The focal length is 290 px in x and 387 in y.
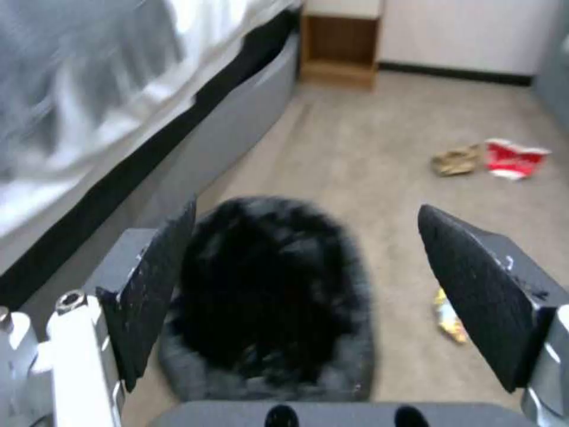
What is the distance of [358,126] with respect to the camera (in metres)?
1.279

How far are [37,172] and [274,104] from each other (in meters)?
0.960

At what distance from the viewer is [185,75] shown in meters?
0.629

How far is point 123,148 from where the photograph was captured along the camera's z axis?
1.721 ft

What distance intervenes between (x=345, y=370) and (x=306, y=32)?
150.3cm

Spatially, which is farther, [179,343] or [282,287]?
[282,287]

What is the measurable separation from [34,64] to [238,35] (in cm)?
57.4

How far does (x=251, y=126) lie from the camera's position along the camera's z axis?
3.636 feet

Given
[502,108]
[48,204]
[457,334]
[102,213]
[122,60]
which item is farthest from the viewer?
[502,108]

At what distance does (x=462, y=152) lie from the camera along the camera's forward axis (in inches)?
39.57

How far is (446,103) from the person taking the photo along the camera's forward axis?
144.6 centimetres

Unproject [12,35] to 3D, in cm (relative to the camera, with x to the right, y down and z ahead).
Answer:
(-31.5, -15.4, 33.2)

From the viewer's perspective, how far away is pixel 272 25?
1.263 meters

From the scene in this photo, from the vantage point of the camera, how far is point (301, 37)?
153.7 centimetres

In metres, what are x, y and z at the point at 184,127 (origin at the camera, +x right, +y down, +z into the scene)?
(-0.268, -0.171, 0.771)

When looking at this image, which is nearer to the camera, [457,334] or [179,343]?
[179,343]

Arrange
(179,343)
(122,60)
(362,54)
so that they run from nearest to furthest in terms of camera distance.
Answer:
(179,343)
(122,60)
(362,54)

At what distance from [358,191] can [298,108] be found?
0.577 metres

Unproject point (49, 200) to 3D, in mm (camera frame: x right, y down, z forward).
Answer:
(-322, -13, 391)

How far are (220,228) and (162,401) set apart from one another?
11.90 inches

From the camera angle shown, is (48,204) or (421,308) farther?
(421,308)

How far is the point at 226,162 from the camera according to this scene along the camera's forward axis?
102.3 centimetres

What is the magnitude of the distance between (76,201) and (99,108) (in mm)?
116
